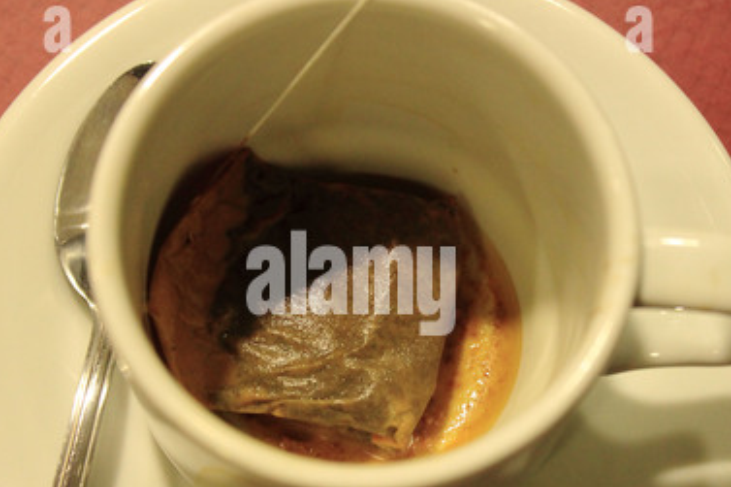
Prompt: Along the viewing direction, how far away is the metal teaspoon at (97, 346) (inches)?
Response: It's 8.4 inches away.

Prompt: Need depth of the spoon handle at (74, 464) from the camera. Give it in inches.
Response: It's 8.1 inches away.

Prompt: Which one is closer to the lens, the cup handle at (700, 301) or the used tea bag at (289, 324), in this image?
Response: The cup handle, it seems.

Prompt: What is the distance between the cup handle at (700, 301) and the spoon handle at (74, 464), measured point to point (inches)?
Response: They're about 4.2 inches apart.

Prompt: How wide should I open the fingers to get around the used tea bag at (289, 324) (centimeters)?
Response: Somewhere near 4.6 centimeters.

